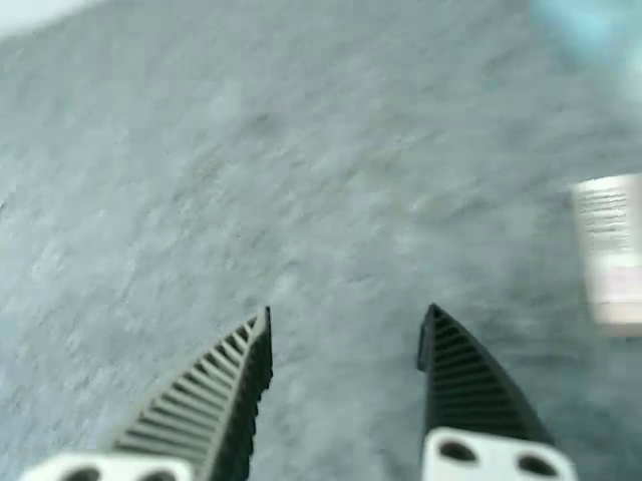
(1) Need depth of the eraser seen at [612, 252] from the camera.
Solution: 6.2 in.
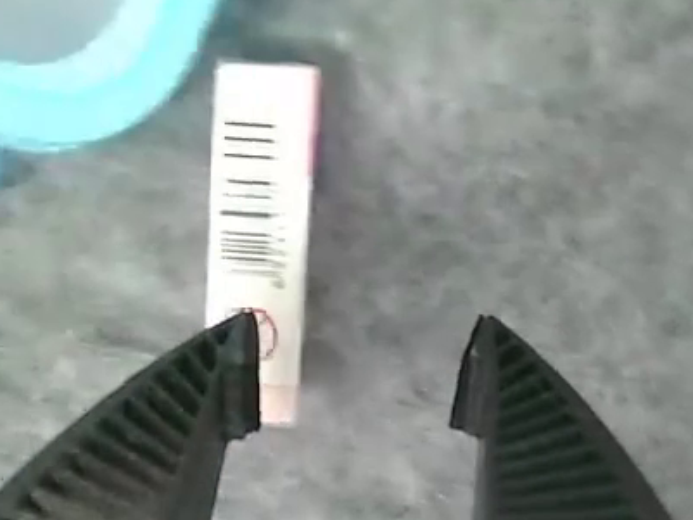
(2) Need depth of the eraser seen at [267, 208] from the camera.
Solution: 5.2 in.
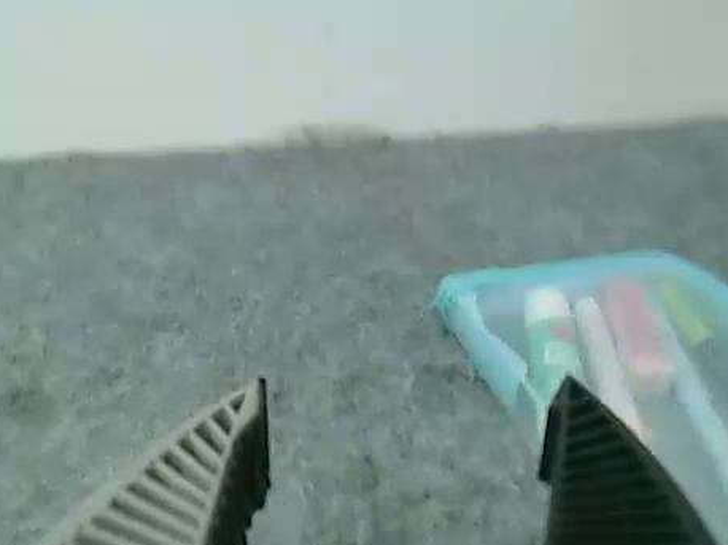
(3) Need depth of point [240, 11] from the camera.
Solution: 16.2 in.
